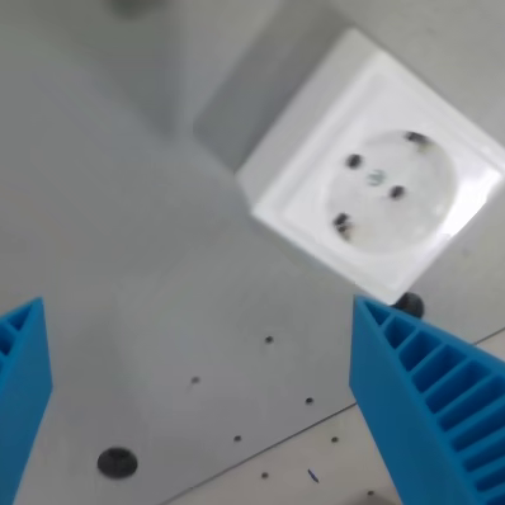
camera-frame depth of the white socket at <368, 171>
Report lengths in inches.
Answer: The white socket at <368, 171> lies at roughly 10.1 inches from the camera.
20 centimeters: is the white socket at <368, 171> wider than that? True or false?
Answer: False
